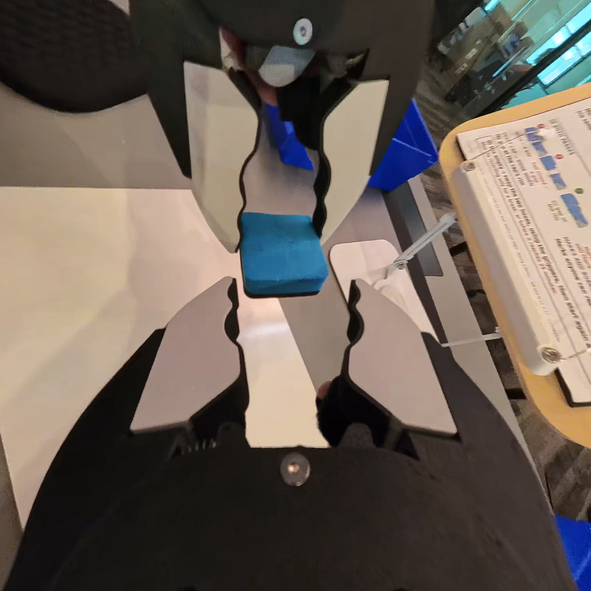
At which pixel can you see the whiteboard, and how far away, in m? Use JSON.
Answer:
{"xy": [96, 255], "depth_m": 0.216}

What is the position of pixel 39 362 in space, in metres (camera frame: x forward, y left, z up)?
(0.176, 0.182, -0.047)

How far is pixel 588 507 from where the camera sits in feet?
6.600

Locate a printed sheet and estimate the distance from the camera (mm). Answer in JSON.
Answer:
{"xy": [527, 223], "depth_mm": 239}

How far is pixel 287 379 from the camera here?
266 millimetres

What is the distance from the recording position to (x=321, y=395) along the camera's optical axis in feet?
0.914

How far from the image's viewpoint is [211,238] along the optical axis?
0.277 meters

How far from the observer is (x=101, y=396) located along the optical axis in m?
0.066

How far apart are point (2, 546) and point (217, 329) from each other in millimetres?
201

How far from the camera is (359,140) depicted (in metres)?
0.113

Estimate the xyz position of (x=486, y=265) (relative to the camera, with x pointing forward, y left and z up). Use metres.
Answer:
(0.241, -0.185, 0.029)

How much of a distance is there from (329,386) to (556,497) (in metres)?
2.811

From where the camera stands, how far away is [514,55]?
4010 millimetres

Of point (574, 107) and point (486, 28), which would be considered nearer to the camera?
point (574, 107)

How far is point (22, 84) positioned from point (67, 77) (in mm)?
39

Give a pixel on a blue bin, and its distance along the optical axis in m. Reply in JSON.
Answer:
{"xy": [400, 160], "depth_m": 0.420}

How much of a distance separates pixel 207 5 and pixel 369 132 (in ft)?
0.236

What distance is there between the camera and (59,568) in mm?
40

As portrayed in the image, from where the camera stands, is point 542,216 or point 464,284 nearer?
point 542,216

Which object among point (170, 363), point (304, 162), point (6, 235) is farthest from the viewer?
point (304, 162)
